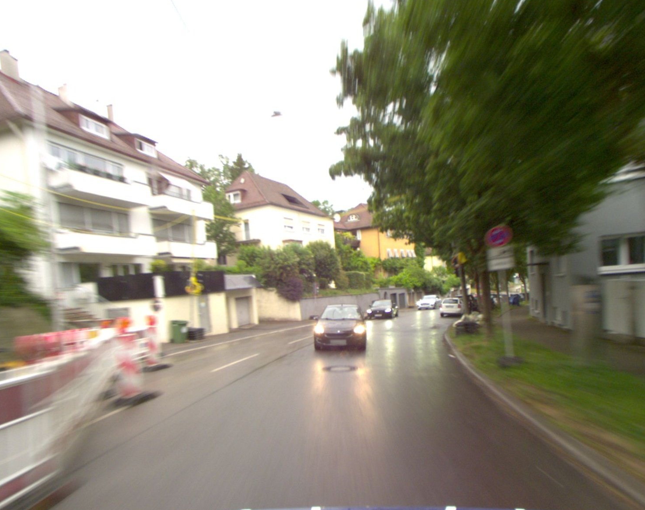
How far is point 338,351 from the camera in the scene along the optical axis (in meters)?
12.8

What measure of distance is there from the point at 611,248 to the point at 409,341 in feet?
28.5

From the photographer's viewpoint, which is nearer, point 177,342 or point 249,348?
point 249,348

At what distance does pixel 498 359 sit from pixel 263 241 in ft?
100

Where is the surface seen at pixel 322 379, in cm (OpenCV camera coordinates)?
(0, 261, 808)

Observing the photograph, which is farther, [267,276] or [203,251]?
[267,276]

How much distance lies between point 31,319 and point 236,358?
241 inches

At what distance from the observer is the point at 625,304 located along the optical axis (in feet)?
33.0

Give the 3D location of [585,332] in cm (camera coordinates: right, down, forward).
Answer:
(465, 138, 702)

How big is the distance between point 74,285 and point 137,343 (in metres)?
9.59

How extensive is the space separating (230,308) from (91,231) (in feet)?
30.6

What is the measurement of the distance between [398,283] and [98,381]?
49669 millimetres

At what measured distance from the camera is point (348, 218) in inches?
2552

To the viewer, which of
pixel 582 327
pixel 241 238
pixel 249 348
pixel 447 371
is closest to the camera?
pixel 582 327

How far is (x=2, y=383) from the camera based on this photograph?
8.07 m

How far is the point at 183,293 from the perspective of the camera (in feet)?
60.4

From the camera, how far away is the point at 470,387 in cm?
734

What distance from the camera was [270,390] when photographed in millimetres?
7417

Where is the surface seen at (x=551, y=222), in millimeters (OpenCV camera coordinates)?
(4502, -601, 8097)

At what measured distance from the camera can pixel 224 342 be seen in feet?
59.0

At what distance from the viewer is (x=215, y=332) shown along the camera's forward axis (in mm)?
20819

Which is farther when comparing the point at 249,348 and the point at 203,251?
the point at 203,251

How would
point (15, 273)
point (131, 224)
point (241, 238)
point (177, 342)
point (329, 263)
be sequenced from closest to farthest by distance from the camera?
point (15, 273) → point (177, 342) → point (131, 224) → point (329, 263) → point (241, 238)
